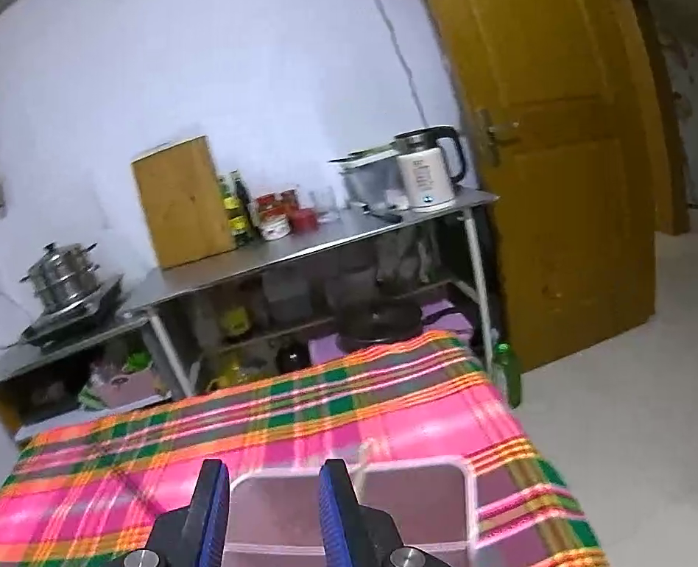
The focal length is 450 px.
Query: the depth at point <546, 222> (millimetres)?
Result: Depth: 1492mm.
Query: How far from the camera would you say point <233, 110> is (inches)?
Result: Approximately 61.3in.
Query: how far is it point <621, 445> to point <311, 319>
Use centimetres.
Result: About 116.9cm.
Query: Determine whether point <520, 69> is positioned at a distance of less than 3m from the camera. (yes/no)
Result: Yes.
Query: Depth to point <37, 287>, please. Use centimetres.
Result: 127.5cm or so.
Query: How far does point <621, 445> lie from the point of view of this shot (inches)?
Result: Point <621, 445> sits about 46.6in away.
